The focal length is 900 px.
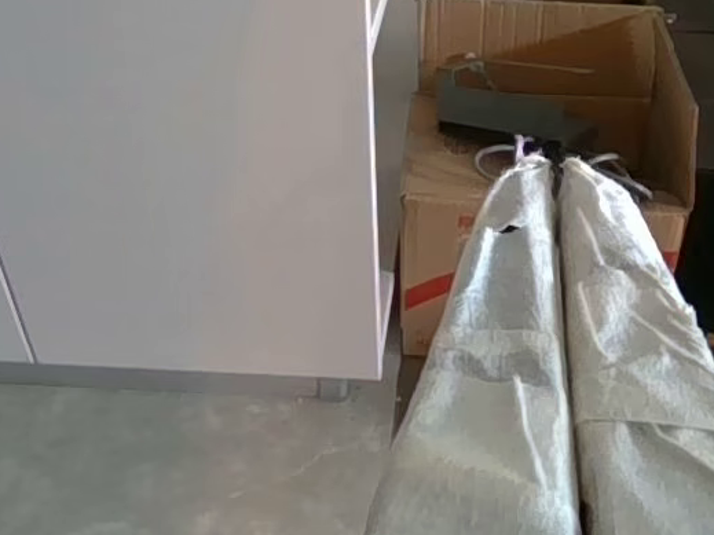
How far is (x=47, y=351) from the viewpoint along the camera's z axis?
3.079 ft

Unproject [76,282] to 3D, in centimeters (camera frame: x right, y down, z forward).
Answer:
(-25.7, 1.4, 87.1)

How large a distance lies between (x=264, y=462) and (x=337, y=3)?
20.29 inches

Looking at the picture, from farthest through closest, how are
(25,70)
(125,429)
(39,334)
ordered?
(125,429) > (39,334) > (25,70)

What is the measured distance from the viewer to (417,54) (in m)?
1.172

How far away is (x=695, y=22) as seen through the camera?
123.2 cm

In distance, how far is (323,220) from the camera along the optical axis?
30.97 inches

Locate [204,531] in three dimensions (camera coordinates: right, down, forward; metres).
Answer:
(-0.145, 0.260, 0.905)

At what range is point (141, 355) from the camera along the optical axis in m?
0.928

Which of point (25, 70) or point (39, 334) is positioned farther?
point (39, 334)

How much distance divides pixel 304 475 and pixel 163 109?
0.420 metres

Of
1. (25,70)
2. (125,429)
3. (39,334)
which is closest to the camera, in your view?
(25,70)

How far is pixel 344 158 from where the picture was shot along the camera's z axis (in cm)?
74.2

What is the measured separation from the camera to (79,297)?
2.900 feet

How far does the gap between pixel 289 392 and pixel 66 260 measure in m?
0.304

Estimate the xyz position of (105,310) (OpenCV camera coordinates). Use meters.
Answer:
(-0.236, 0.041, 0.891)

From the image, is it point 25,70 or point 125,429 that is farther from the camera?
point 125,429

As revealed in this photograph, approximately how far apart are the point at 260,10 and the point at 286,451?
499 mm

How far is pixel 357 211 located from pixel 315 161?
6.0cm

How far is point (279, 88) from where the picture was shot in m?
0.710

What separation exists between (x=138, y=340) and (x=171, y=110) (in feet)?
0.897

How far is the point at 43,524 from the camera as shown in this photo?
926mm
